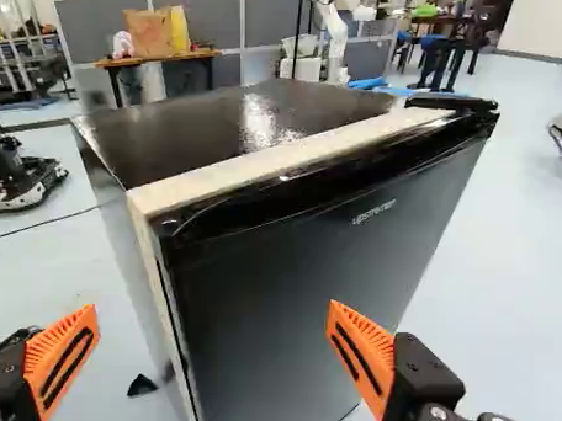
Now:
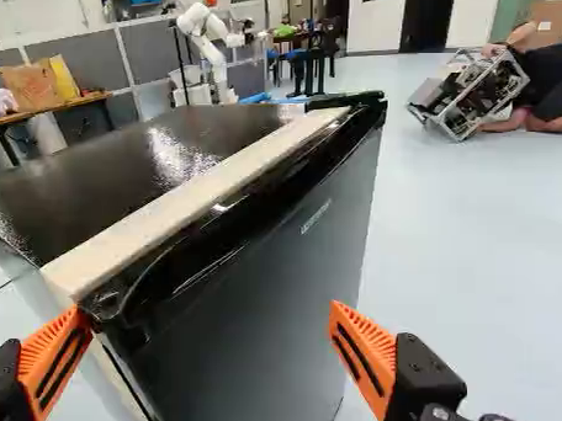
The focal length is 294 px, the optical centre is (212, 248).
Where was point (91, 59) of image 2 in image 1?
[210, 14]
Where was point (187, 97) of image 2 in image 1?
[294, 69]
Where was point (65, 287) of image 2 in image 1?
[141, 209]
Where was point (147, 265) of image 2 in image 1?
[204, 206]
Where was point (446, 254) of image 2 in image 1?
[534, 305]
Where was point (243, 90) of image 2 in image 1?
[357, 71]
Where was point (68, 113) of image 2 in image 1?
[175, 66]
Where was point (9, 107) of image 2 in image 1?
[125, 50]
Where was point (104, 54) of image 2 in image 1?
[223, 10]
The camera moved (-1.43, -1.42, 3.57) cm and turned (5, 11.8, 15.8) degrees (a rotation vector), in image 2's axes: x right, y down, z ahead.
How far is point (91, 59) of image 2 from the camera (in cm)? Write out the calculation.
In image 1: (210, 14)
Lens distortion: small
Corrected for the turn = (210, 14) rotated by (-5, -11.8, -15.8) degrees = (91, 61)
Shift in y = 61 - 59 = 2 px, too small to triangulate
Depth by eye: about 258.0 cm
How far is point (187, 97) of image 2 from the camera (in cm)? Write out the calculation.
In image 1: (294, 69)
Lens distortion: small
Corrected for the turn = (294, 69) rotated by (-5, -11.8, -15.8) degrees = (185, 99)
Shift in x = 185 - 187 = -2 px, too small to triangulate
Depth by eye: about 253.8 cm
